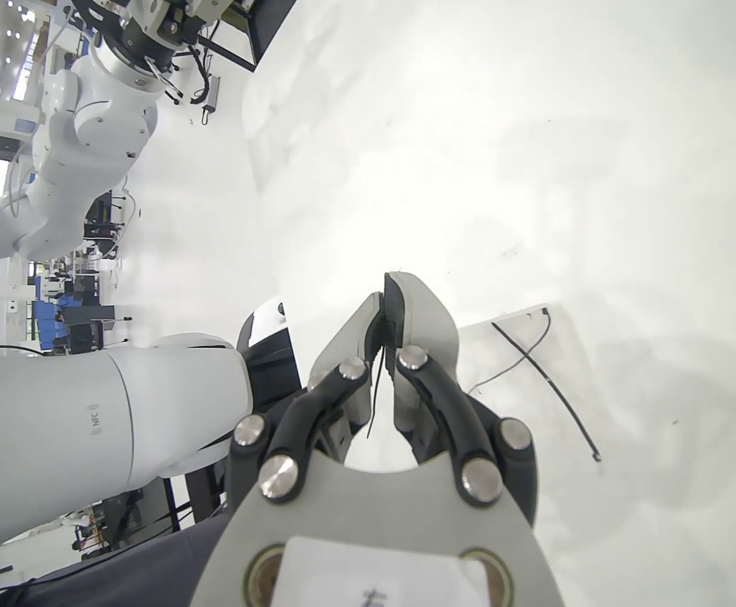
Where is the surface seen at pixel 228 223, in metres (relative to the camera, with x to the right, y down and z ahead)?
(-1.050, -0.492, 1.950)

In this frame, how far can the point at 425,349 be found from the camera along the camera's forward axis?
9.9cm

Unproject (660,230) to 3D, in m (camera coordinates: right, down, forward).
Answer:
(0.150, -0.032, 0.137)

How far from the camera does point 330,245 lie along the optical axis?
0.301 meters

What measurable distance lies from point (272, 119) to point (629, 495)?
52.7 cm

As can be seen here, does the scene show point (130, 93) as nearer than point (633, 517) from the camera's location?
No

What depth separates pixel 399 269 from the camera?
24.3 cm

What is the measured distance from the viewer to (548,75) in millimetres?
171

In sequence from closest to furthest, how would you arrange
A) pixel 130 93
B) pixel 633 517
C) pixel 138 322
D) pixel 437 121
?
pixel 633 517, pixel 437 121, pixel 130 93, pixel 138 322

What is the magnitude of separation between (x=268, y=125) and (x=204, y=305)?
217.1 centimetres

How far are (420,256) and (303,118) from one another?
0.835 ft

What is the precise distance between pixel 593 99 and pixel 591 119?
1.2cm

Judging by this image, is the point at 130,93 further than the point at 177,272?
No

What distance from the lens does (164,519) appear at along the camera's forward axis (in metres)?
1.339

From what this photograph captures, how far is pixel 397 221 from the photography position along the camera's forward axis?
0.806ft

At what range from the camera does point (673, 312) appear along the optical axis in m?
0.134

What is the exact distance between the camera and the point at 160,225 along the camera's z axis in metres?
2.800
